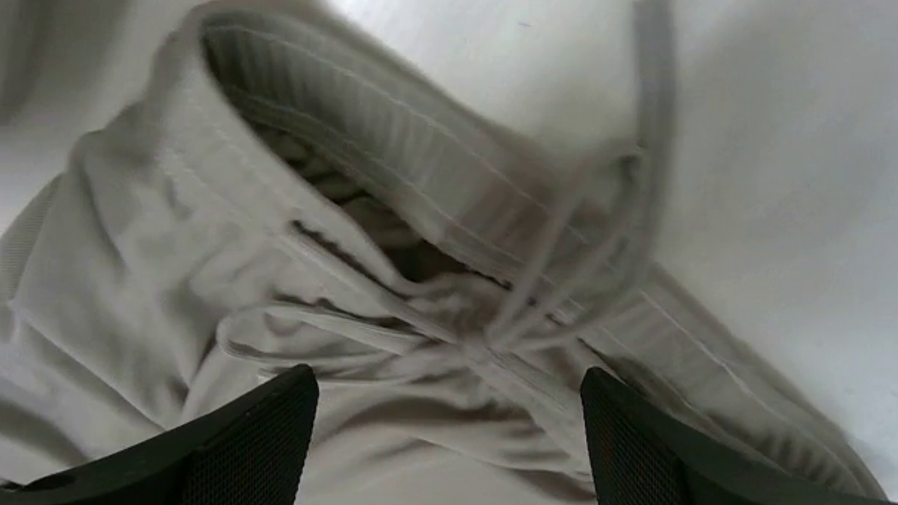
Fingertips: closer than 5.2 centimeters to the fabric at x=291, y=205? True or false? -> false
